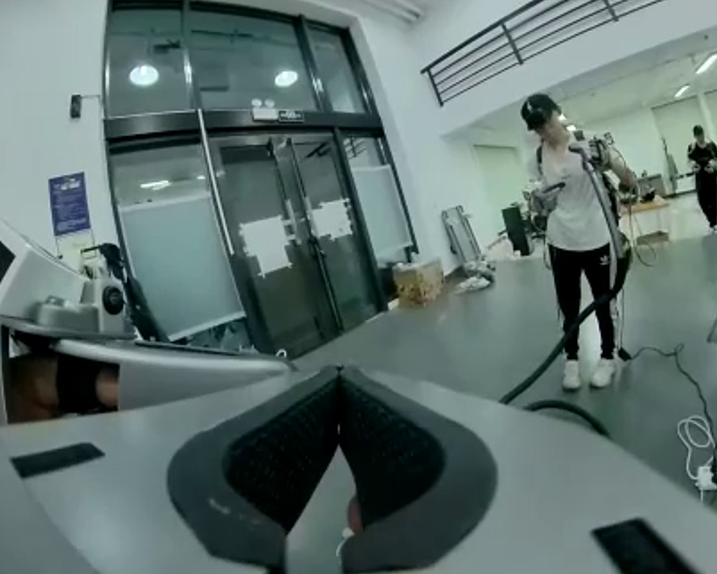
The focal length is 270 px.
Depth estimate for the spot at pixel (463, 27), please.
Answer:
approx. 116.6 in
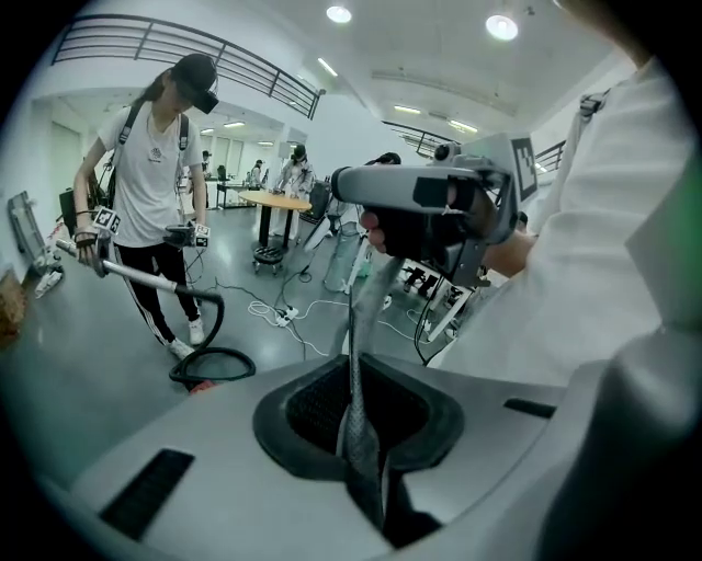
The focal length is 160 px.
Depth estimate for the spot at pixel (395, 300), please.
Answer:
approx. 87.4 in
